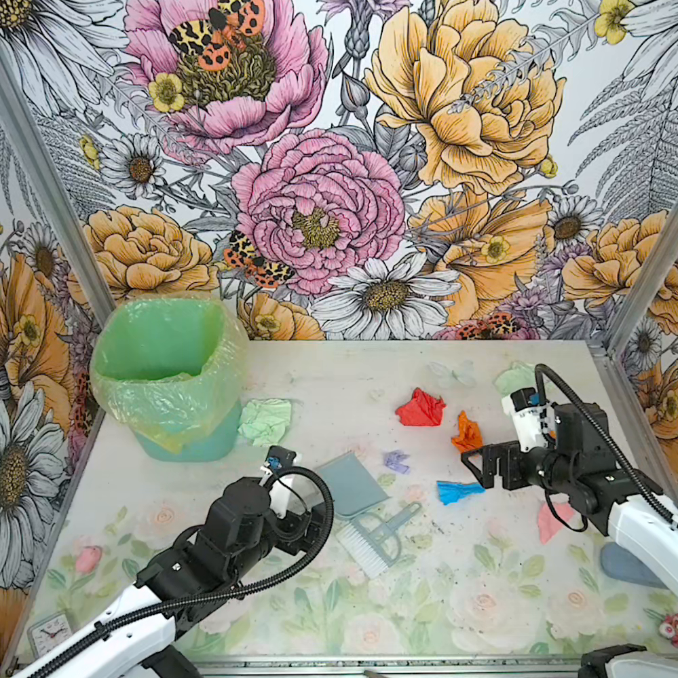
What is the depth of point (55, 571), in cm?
87.7
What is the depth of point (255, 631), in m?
0.823
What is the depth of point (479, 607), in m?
0.852
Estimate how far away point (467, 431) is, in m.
1.038
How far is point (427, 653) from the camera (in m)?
0.810
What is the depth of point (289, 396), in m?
1.127
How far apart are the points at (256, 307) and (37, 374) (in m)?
0.464
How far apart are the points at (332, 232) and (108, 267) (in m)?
0.482
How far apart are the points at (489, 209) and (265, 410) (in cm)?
60.3
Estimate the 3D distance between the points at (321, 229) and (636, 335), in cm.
77.6
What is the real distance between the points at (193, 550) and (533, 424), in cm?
50.3
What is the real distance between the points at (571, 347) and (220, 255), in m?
0.852
